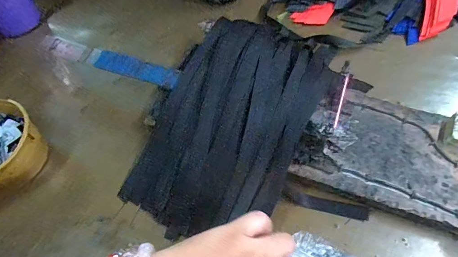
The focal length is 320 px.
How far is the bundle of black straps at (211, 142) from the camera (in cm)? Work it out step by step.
Edge pixels: (276, 34), (173, 239)
Actual span ~ 28.6 cm
Span in pixels = sqrt((276 - 173)**2 + (239 - 34)**2) = 229 px
Distance from the camera = focal length * actual span / span in pixels = 320 * 28.6 / 229 = 40.0 cm
